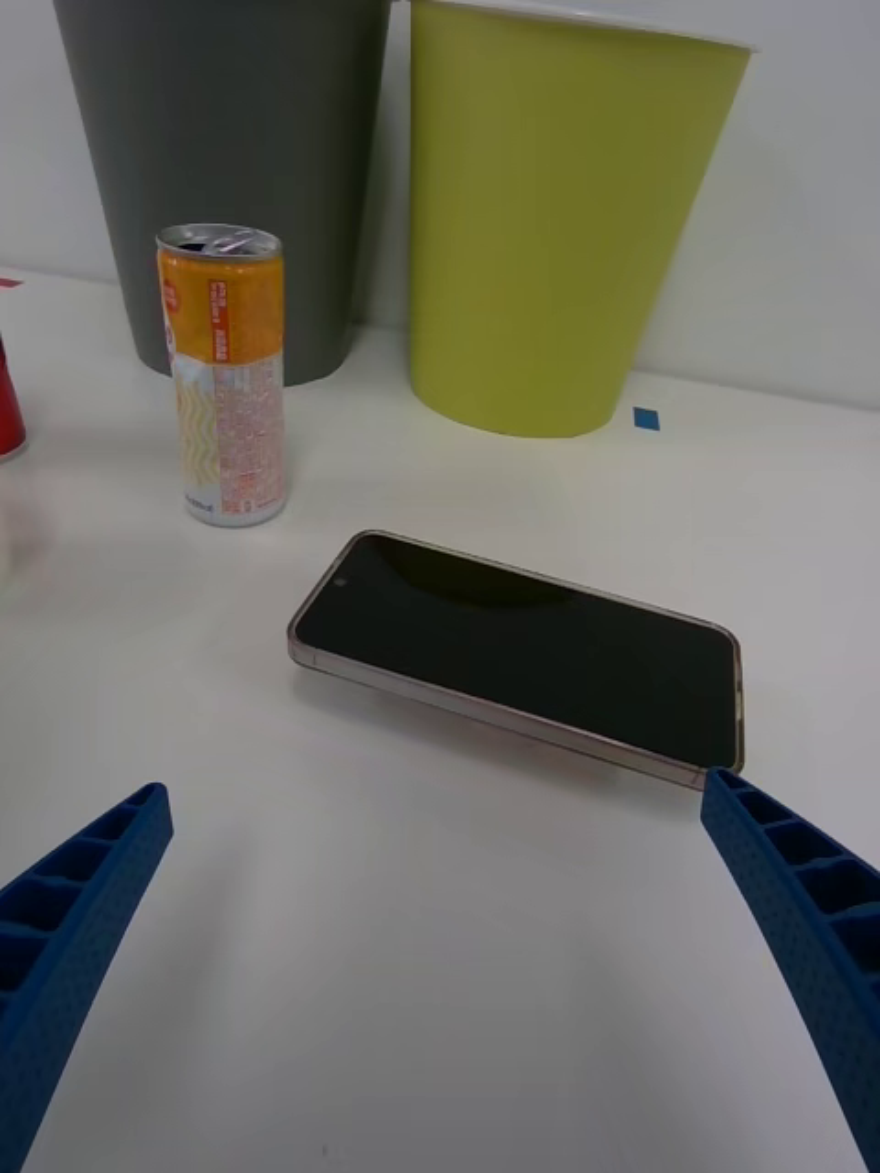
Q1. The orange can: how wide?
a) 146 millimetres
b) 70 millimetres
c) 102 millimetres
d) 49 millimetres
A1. d

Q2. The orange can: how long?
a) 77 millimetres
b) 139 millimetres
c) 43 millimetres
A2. b

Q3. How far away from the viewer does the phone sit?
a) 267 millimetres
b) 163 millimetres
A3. a

